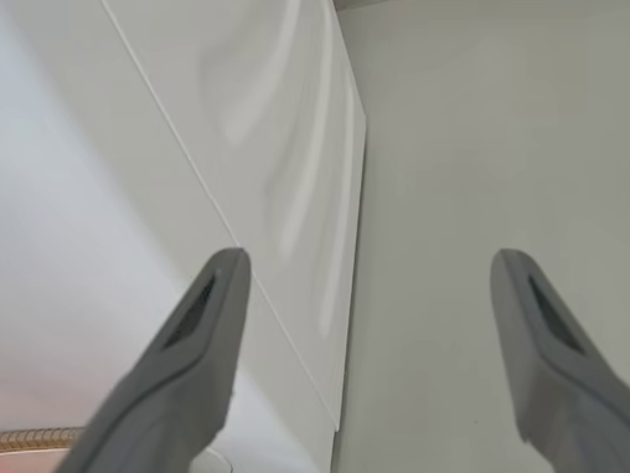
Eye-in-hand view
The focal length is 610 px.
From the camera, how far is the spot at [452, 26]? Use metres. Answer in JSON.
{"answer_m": 0.807}
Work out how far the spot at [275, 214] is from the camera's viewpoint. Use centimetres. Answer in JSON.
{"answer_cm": 38.4}
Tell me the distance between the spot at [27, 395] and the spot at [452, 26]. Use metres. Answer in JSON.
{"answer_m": 0.679}
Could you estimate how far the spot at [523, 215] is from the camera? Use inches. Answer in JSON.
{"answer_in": 22.1}
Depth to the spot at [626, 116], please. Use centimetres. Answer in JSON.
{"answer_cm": 60.2}
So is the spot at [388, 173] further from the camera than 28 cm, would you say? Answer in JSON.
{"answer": true}
